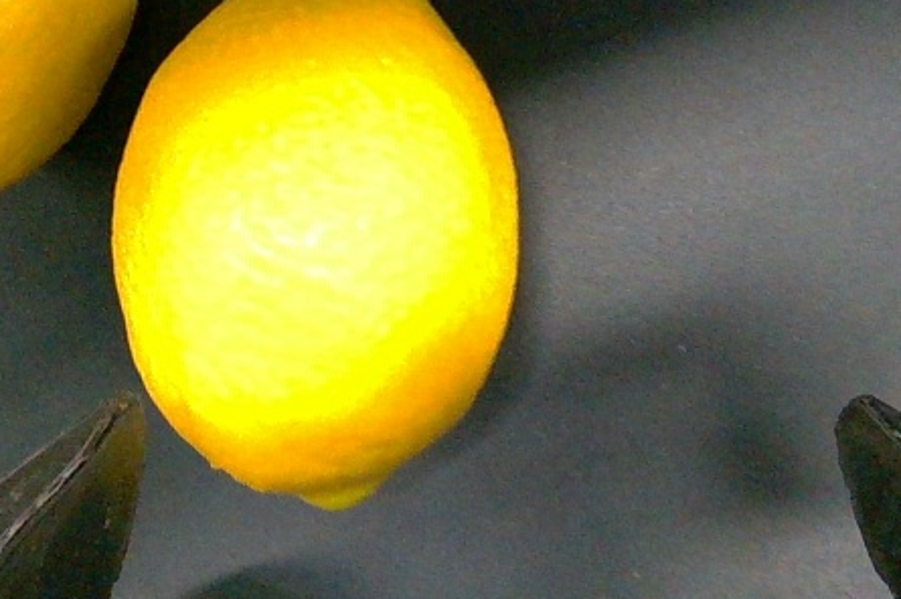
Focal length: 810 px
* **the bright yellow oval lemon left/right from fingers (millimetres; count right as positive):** -22
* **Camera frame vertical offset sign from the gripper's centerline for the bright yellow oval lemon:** up
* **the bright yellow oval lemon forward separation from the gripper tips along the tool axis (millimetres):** 16
